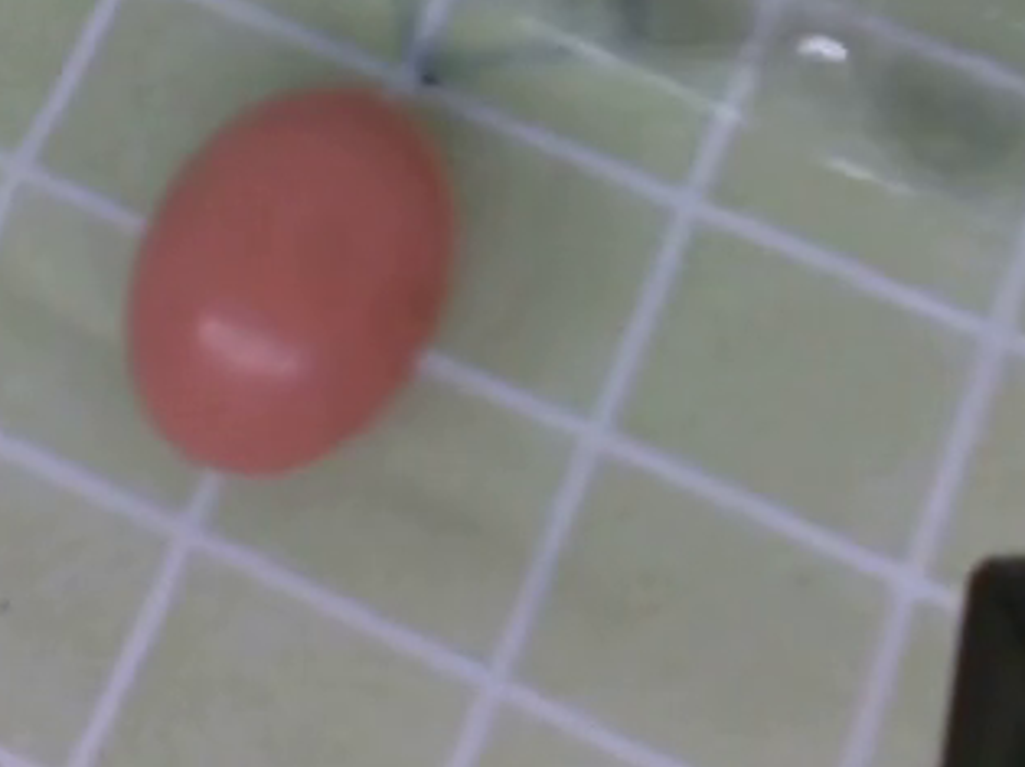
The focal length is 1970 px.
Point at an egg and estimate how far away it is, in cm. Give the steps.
Location: (288, 279)
Opposite edges: (199, 462), (383, 94)
Apparent span = √((383 - 199)² + (462 - 94)²) = 411 px
Physical span ≈ 5.8 cm
Depth = focal length · physical span / apparent span = 1970 · 5.8 / 411 = 27.8 cm
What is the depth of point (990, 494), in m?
0.291
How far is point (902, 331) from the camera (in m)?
0.299
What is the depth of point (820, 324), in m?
0.299
